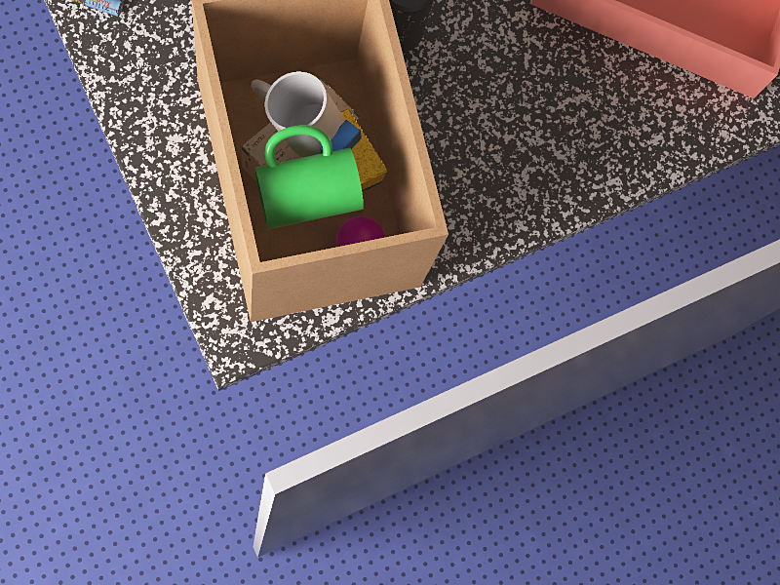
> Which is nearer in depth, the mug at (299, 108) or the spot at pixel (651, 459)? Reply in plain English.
Depth-wise, of the mug at (299, 108) and the spot at pixel (651, 459), the nearer is the mug at (299, 108).
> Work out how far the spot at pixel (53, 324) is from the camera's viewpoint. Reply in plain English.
The spot at pixel (53, 324) appears at a camera distance of 2.38 meters.
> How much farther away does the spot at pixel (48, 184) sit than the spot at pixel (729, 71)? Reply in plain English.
The spot at pixel (48, 184) is farther from the camera than the spot at pixel (729, 71) by 0.82 meters.
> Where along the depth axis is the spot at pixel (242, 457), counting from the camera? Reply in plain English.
The distance from the camera to the spot at pixel (242, 457) is 2.36 meters.
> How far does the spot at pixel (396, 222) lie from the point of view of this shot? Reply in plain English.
In this image, the depth of the spot at pixel (396, 222) is roughly 1.57 meters.
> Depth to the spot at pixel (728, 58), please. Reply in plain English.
The spot at pixel (728, 58) lies at roughly 1.60 meters from the camera.
